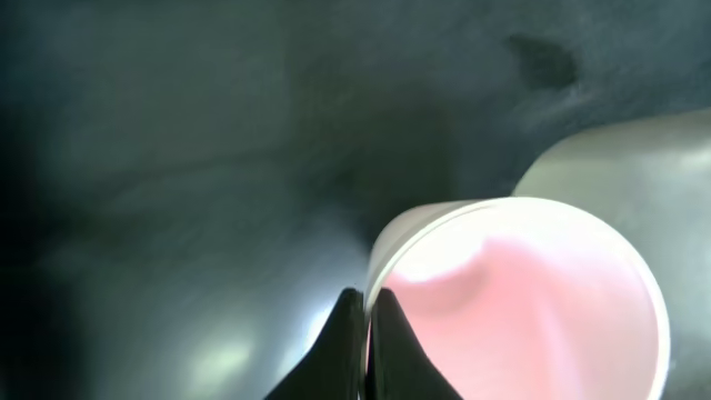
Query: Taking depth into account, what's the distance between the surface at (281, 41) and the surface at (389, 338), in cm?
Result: About 18.4 centimeters.
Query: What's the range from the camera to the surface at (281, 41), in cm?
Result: About 20.6 centimeters.
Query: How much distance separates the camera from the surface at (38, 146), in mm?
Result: About 192 millimeters.
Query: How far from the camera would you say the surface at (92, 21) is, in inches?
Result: About 7.6 inches.
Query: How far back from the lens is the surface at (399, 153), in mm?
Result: About 214 millimeters.
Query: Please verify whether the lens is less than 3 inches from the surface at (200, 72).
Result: No.
